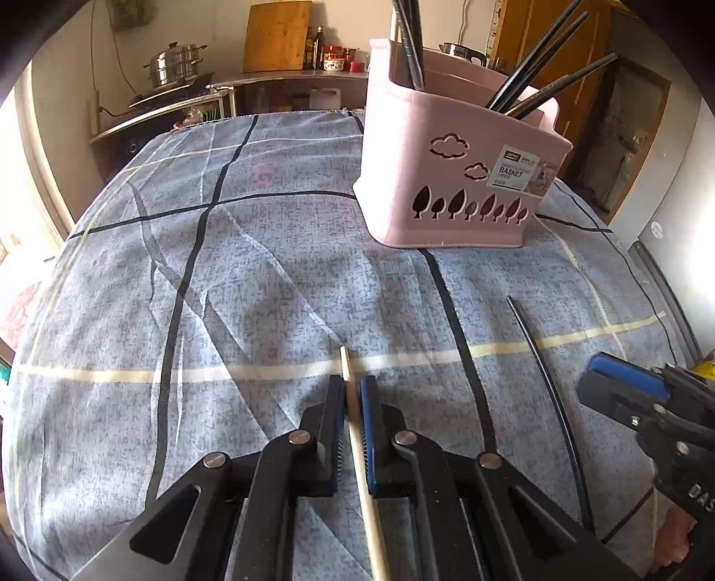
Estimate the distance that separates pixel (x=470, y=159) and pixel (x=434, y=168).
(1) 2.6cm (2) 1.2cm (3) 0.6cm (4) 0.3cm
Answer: (1) 2.6cm
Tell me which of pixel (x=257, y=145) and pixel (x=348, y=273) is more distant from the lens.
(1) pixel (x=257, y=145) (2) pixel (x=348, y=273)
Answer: (1) pixel (x=257, y=145)
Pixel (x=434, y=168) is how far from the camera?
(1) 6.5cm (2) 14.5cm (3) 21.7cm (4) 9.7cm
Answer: (2) 14.5cm
